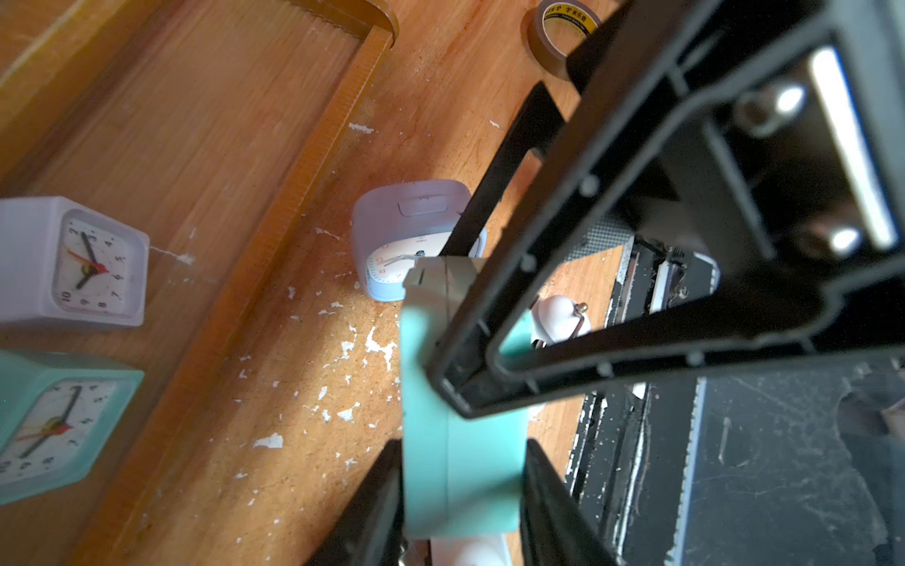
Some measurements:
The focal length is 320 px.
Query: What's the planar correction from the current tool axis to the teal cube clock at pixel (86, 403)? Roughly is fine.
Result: 8 in to the left, then 2 in down
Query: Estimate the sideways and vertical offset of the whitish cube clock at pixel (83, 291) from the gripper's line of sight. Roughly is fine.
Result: 8 in to the left, then 0 in up
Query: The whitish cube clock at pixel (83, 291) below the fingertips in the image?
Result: no
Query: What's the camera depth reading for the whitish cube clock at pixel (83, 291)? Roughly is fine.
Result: 7 in
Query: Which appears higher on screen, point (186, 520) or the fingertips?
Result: the fingertips
